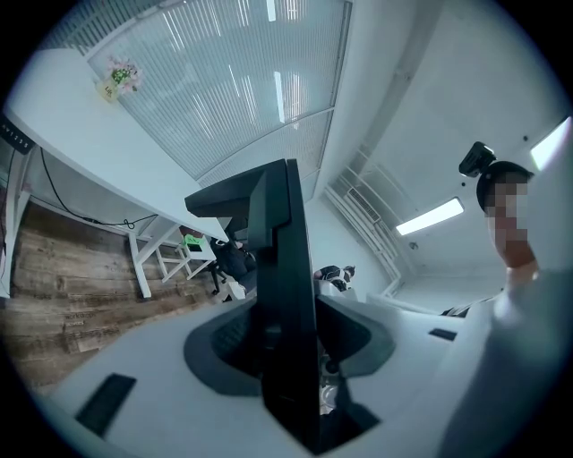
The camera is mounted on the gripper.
Question: Find the distance between pixel <412, 263> and the camera. Reply in plain English.
Answer: Depth: 2.69 m.

Question: Is the gap between the camera and pixel <348, 207> smaller than 1.7 m? Answer yes or no.
Answer: No

Question: Depth check: which is nearer the camera, pixel <314, 122> or pixel <376, 117>? Reply in plain English.
Answer: It's pixel <314, 122>.

Question: Is pixel <240, 279> in front of pixel <365, 230>, as seen from the camera? Answer yes or no.
Answer: Yes

Question: What's the distance from my viewpoint to pixel <352, 254>? Reply in plain English.
Answer: Pixel <352, 254> sits about 3.15 m away.

